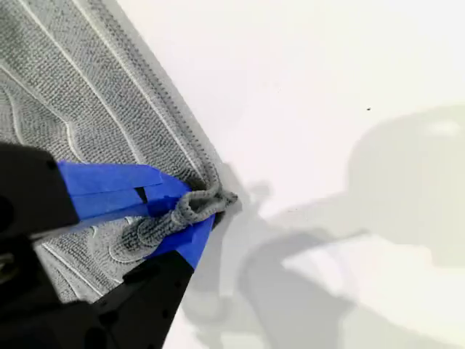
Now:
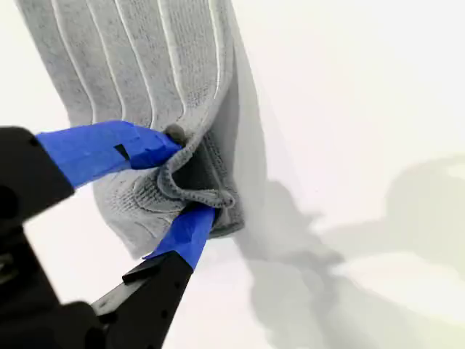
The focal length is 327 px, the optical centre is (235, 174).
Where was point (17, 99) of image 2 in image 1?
out of view
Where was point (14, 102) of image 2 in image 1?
out of view
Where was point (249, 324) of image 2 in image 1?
out of view
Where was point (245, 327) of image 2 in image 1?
out of view
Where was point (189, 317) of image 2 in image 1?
out of view
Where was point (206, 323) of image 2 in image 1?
out of view
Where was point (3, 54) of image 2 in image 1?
out of view
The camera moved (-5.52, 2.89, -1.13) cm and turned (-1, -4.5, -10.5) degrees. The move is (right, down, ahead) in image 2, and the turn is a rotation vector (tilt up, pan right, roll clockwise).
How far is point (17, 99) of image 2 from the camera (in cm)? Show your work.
Match in image 1: out of view, so can't triangulate
Depth by eye ≈ 27.5 cm
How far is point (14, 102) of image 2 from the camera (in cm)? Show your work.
Match in image 1: out of view, so can't triangulate
Depth by eye ≈ 27.9 cm
